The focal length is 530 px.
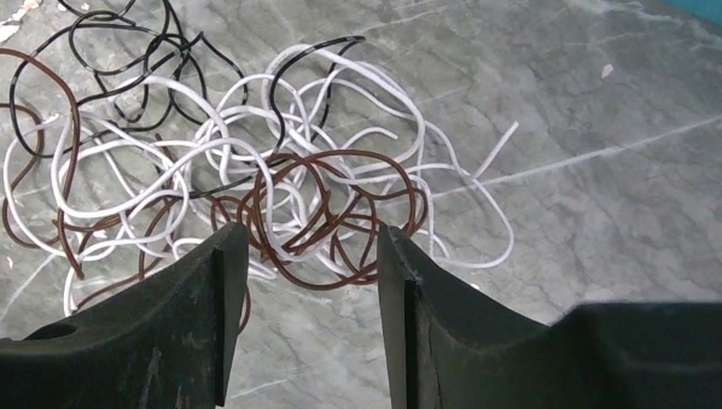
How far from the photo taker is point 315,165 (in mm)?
221

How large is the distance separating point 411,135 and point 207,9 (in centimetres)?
9.6

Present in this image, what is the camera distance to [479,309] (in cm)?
8.4

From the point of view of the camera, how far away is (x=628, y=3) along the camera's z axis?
0.657 feet

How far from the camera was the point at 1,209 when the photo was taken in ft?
0.732

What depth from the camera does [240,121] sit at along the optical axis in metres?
0.213

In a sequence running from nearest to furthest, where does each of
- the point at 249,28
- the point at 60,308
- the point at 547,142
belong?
1. the point at 249,28
2. the point at 547,142
3. the point at 60,308

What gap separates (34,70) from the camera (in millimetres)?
201

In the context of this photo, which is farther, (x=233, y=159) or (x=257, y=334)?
(x=257, y=334)

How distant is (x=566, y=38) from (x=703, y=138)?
7.4 cm

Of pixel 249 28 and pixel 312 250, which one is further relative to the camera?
pixel 312 250

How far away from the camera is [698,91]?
21.5 cm

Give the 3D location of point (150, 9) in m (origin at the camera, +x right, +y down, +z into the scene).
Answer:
(-0.082, -0.076, 0.194)

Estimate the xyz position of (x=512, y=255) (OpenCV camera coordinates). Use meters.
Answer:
(0.067, 0.022, 0.241)

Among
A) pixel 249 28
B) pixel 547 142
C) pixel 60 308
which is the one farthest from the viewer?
pixel 60 308

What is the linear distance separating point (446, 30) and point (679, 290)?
0.534 feet

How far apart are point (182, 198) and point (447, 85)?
0.122 metres

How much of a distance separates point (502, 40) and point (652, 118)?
7.2 centimetres

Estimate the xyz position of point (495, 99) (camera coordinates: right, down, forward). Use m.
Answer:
(0.054, -0.043, 0.213)

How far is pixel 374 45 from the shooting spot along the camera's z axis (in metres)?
0.203

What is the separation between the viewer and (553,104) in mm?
215

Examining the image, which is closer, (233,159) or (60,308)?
(233,159)

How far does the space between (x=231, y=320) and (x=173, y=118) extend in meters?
0.115
